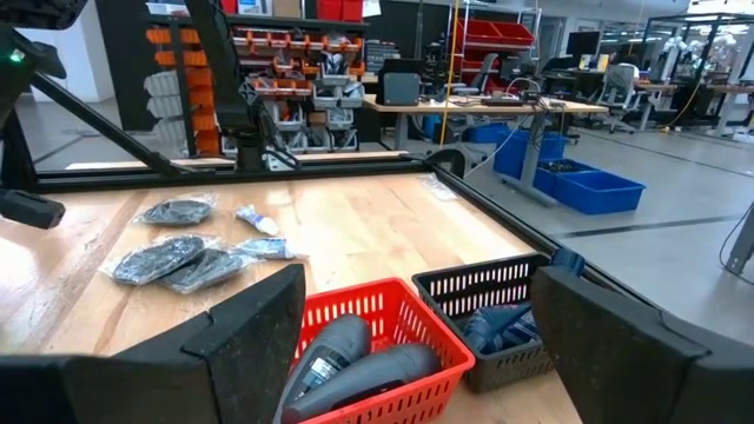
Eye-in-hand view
In my own camera frame, to point at the red basket seen at x=381, y=300 I have to go down.
Along where the gripper points, the separation between its tips and the red basket seen at x=381, y=300 is 18.3 cm.
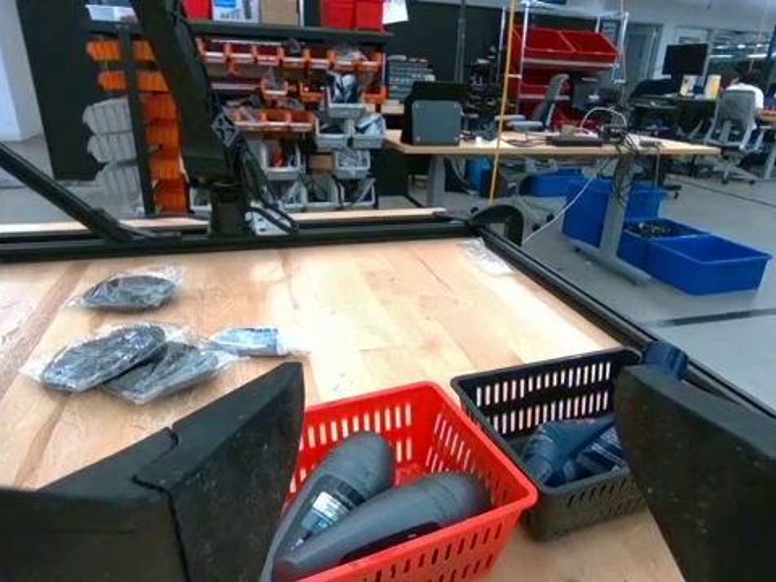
In my own camera frame, to point at the red basket seen at x=411, y=413 I have to go down.
Along where the gripper points, the separation between its tips and the red basket seen at x=411, y=413 is 18.3 cm.
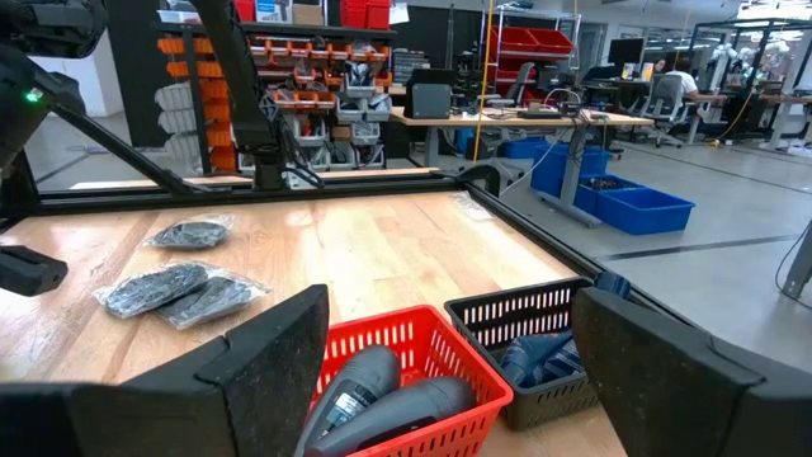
In my own camera frame, to point at the red basket seen at x=412, y=330 I have to go down.
Along where the gripper points, the separation between its tips and the red basket seen at x=412, y=330 is 18.0 cm.
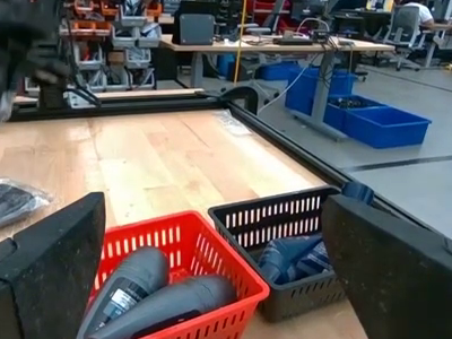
In my own camera frame, to point at the red basket seen at x=180, y=233 I have to go down.
Along where the gripper points, the separation between its tips and the red basket seen at x=180, y=233 is 18.0 cm.
